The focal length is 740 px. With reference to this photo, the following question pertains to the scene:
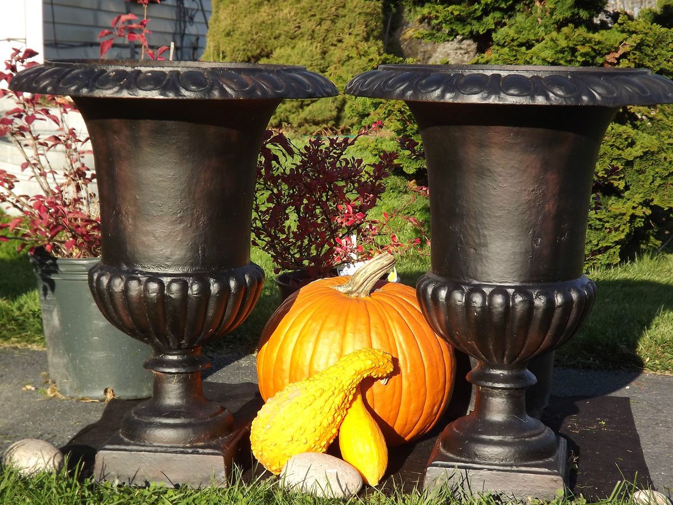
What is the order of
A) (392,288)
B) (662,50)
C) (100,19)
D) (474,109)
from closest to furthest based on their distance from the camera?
(474,109) < (392,288) < (662,50) < (100,19)

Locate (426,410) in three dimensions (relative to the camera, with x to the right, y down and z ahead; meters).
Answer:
(0.36, 0.63, 2.97)

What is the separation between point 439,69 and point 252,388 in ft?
5.91

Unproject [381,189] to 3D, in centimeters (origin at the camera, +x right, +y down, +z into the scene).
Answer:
(24, -33, 394)

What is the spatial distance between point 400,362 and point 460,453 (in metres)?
0.44

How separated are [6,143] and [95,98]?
6072 mm

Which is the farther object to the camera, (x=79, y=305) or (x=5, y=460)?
(x=79, y=305)

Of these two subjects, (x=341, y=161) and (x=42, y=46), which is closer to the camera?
(x=341, y=161)

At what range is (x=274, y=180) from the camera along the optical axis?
3.88m

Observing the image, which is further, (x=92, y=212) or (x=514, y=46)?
(x=514, y=46)

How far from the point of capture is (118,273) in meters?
2.68

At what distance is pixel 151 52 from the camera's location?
3623 millimetres

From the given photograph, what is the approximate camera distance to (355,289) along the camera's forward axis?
310 centimetres

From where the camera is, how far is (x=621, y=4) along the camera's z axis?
28.4ft

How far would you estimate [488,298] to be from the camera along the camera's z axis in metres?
2.46

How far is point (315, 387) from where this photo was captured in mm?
2650

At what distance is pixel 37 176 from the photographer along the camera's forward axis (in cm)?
372

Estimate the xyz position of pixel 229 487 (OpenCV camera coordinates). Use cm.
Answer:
(-37, 82, 259)

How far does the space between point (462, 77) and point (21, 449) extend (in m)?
2.04

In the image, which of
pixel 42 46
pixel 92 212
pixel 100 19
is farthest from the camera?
pixel 100 19

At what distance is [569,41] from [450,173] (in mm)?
3255

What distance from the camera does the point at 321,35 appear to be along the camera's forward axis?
10.1 metres

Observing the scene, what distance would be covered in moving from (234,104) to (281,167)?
58.4 inches
